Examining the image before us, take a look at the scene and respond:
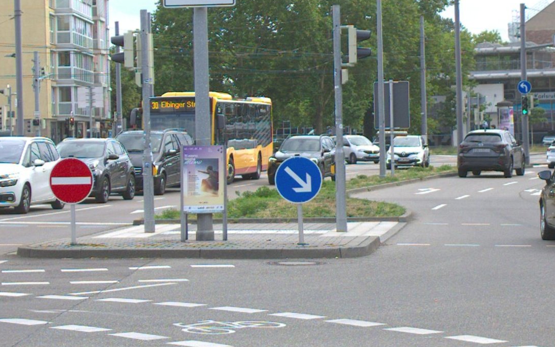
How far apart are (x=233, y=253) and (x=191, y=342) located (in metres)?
8.65

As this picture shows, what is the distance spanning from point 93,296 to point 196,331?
331cm

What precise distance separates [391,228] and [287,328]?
1436 cm

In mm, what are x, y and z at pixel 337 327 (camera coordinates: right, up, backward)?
(482, -1217, -13991)

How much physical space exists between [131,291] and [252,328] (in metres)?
3.60

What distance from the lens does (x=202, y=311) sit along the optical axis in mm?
15021

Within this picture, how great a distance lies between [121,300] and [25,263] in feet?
17.2

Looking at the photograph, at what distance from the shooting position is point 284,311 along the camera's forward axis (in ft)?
49.7

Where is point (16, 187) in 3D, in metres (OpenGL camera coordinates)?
(-5.43, -0.30, -36.37)

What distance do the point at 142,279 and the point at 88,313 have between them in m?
3.75

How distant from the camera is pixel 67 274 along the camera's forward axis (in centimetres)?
1951

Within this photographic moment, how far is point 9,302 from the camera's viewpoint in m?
16.2

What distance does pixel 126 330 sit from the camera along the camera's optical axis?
13.8 meters

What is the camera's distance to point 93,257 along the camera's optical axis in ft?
71.5

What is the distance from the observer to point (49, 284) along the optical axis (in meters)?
18.0

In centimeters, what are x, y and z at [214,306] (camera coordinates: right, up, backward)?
(-56, -116, -1551)

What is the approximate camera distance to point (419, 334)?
13486mm

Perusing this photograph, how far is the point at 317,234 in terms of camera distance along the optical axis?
86.2 feet
